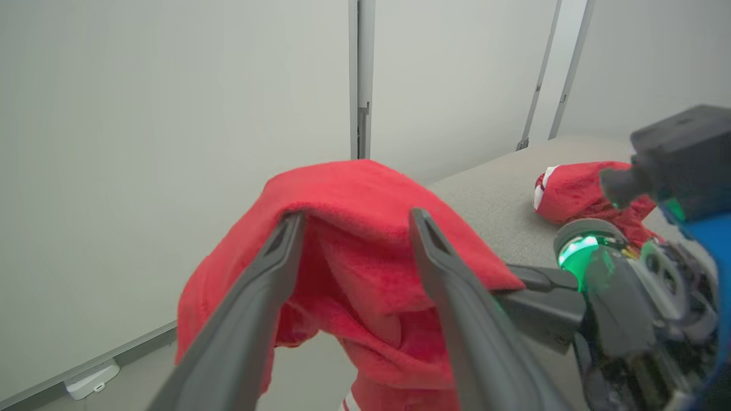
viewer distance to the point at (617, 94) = 113.4 cm
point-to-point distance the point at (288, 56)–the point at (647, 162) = 62.7 cm
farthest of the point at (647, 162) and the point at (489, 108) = the point at (489, 108)
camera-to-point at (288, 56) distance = 58.4 cm
